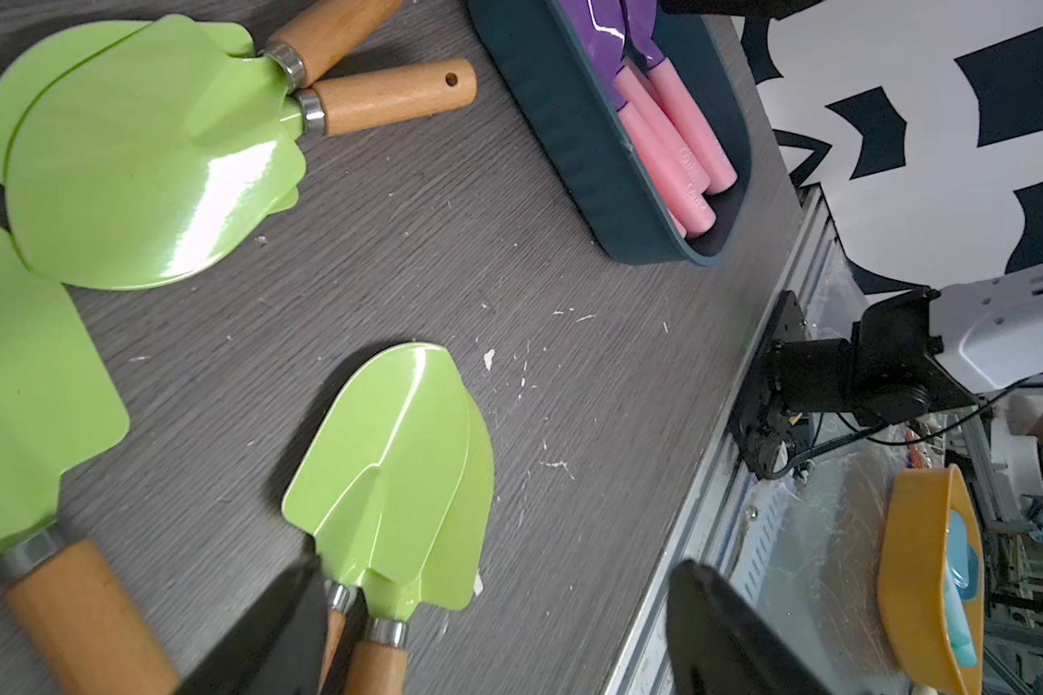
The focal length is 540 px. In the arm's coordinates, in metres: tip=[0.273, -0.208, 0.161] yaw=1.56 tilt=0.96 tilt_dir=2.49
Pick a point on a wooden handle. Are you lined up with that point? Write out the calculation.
Wooden handle: pixel (85, 626)
Spot straight below the gripper: (233, 515)
Offset right in the image: about -0.044 m
Offset up in the image: about -0.022 m
Image right, in the arm's axes = (cos(yaw), sin(yaw)) = (cos(1.56), sin(1.56)) = (0.011, 1.000)
Image up, in the arm's axes = (-sin(yaw), cos(yaw)) = (-1.000, 0.011)
Move = offset right * image right + offset up * image up = -0.044 * (0.011, 1.000) + (-0.022) * (-1.000, 0.011) = (0.022, -0.044) m
Target = tip + move = (0.273, -0.208) + (0.022, -0.044) = (0.295, -0.252) m
Length of the move = sqrt(0.022^2 + (-0.044)^2) = 0.049 m
Lined up (within 0.02 m)? 0.049 >= 0.02, so no
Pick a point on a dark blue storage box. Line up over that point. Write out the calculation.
Dark blue storage box: pixel (518, 17)
Spot straight below the gripper: (233, 515)
Offset right in the image: about 0.106 m
Offset up in the image: about 0.230 m
Image right, in the arm's axes = (cos(yaw), sin(yaw)) = (cos(1.56), sin(1.56)) = (0.011, 1.000)
Image up, in the arm's axes = (-sin(yaw), cos(yaw)) = (-1.000, 0.011)
Move = offset right * image right + offset up * image up = 0.106 * (0.011, 1.000) + 0.230 * (-1.000, 0.011) = (-0.229, 0.109) m
Target = tip + move = (0.273, -0.208) + (-0.229, 0.109) = (0.044, -0.099) m
Length of the move = sqrt((-0.229)^2 + 0.109^2) = 0.254 m
Lined up before the move (within 0.02 m)? 0.254 >= 0.02, so no
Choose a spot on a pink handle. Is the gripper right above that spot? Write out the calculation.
Pink handle: pixel (664, 84)
Spot straight below the gripper: (233, 515)
Offset right in the image: about 0.238 m
Offset up in the image: about 0.247 m
Image right, in the arm's axes = (cos(yaw), sin(yaw)) = (cos(1.56), sin(1.56)) = (0.011, 1.000)
Image up, in the arm's axes = (-sin(yaw), cos(yaw)) = (-1.000, 0.011)
Move = offset right * image right + offset up * image up = 0.238 * (0.011, 1.000) + 0.247 * (-1.000, 0.011) = (-0.244, 0.241) m
Target = tip + move = (0.273, -0.208) + (-0.244, 0.241) = (0.029, 0.033) m
Length of the move = sqrt((-0.244)^2 + 0.241^2) = 0.343 m
Lined up (within 0.02 m)? 0.343 >= 0.02, so no
